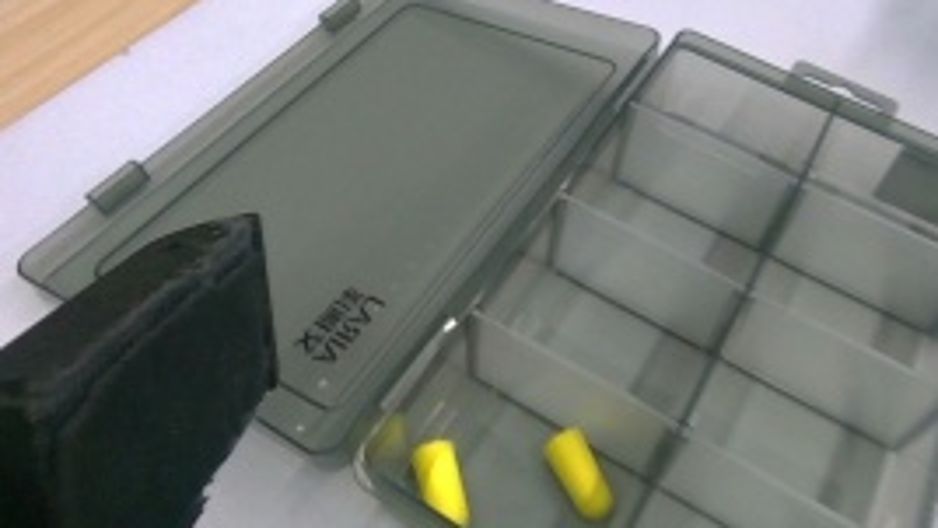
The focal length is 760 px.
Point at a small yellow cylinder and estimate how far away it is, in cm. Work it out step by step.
Location: (565, 449)
Edges: (560, 436), (602, 520)
Span in the image = sqrt((602 - 560)^2 + (520 - 436)^2) = 94 px
Real span ≈ 2.6 cm
Depth = focal length * real span / span in the image = 760 * 2.6 / 94 = 21.0 cm
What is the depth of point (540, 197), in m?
0.241
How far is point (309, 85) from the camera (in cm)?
30.8
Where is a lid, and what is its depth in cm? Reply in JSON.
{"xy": [358, 148], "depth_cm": 29.2}
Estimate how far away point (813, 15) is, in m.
0.375
